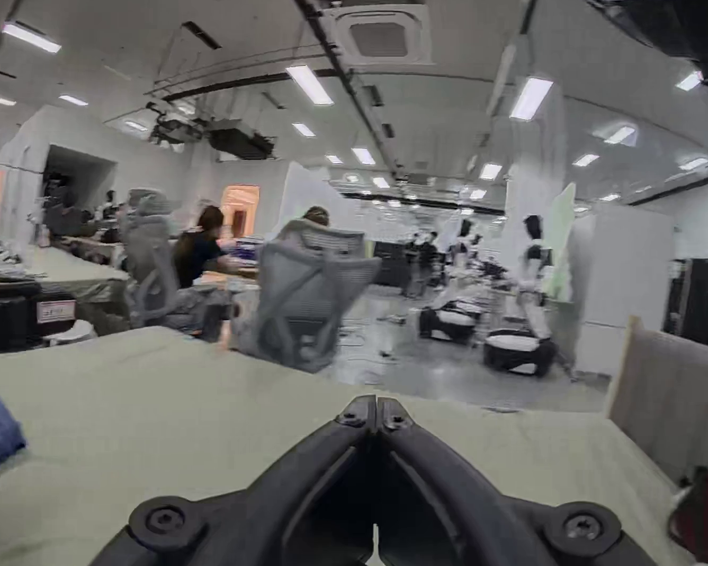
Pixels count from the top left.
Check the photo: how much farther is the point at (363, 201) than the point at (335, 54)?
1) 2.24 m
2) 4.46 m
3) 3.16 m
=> 2
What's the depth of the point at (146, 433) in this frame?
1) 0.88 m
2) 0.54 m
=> 2
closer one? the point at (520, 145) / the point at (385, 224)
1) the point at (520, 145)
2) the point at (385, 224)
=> 1
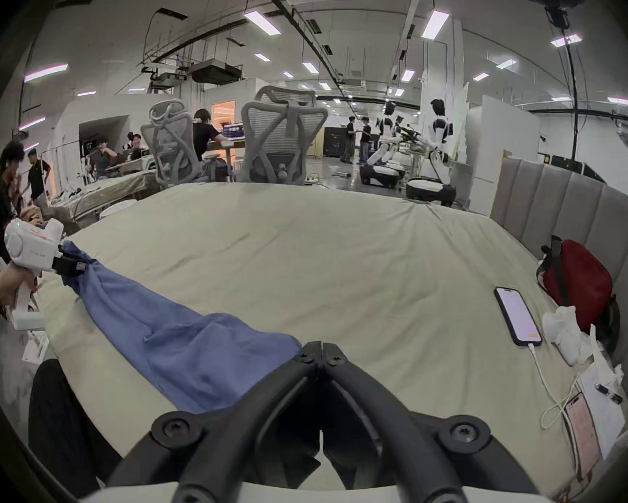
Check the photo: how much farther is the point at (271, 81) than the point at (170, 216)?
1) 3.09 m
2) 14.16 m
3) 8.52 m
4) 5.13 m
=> 4
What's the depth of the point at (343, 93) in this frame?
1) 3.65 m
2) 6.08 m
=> 2
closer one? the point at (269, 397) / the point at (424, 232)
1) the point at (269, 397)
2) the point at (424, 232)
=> 1
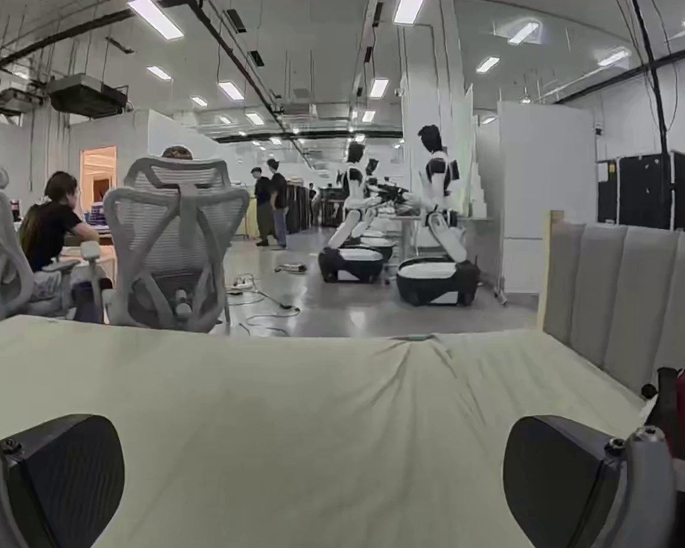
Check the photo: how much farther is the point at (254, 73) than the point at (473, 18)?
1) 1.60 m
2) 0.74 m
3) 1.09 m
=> 1
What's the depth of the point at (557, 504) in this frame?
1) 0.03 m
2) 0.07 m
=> 2
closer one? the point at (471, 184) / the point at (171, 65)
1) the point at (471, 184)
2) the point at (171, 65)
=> 1
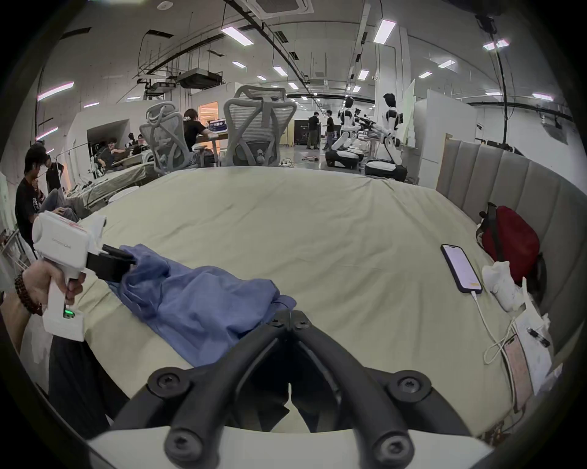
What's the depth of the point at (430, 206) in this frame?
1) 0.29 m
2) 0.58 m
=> 2
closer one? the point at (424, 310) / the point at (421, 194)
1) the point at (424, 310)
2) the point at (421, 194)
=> 1
